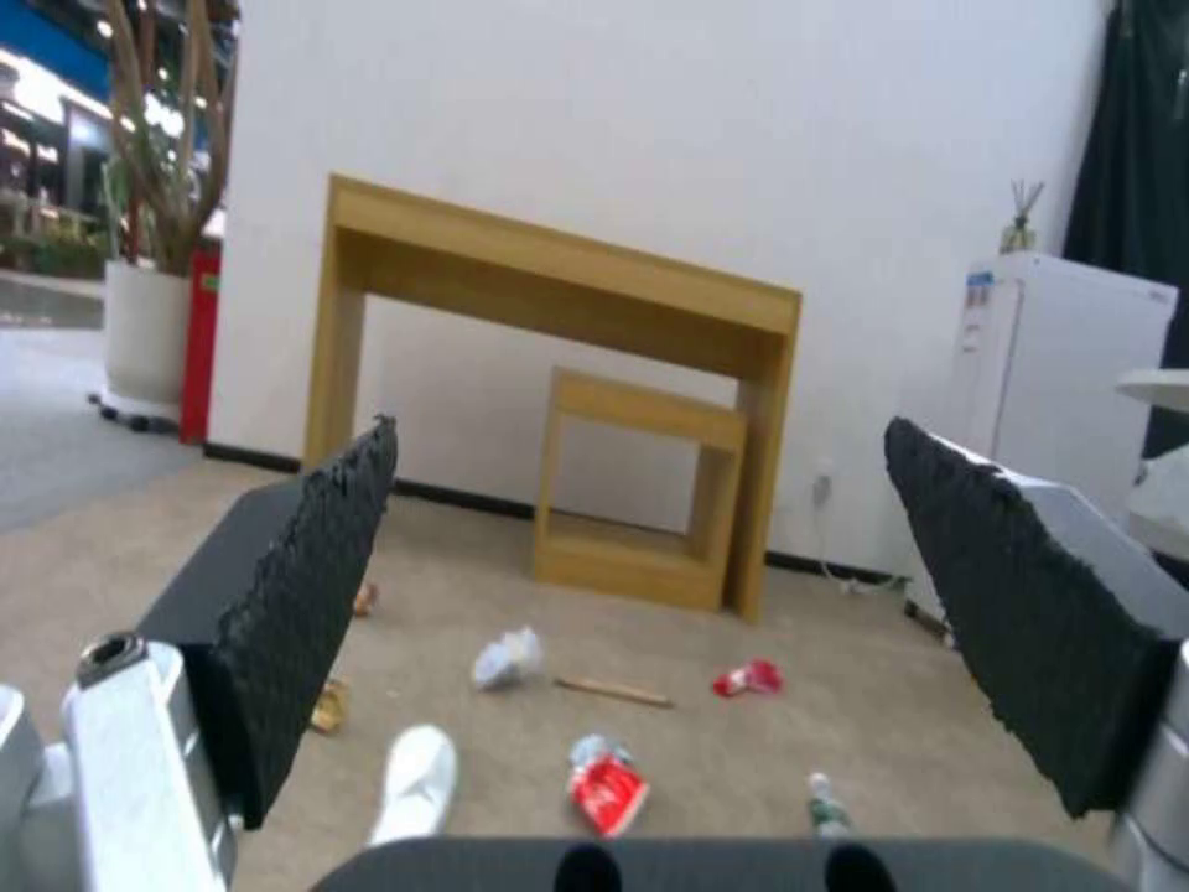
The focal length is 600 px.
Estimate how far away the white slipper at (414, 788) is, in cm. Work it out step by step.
Actual span ≈ 9.5 cm
Edge pixels: (385, 781), (451, 797)
Span in pixels = sqrt((451 - 385)^2 + (797 - 781)^2) = 68 px
Distance from the camera = focal length * actual span / span in pixels = 600 * 9.5 / 68 = 83.8 cm
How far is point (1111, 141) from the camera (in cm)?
240.5
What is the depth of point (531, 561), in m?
1.862
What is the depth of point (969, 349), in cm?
202.4
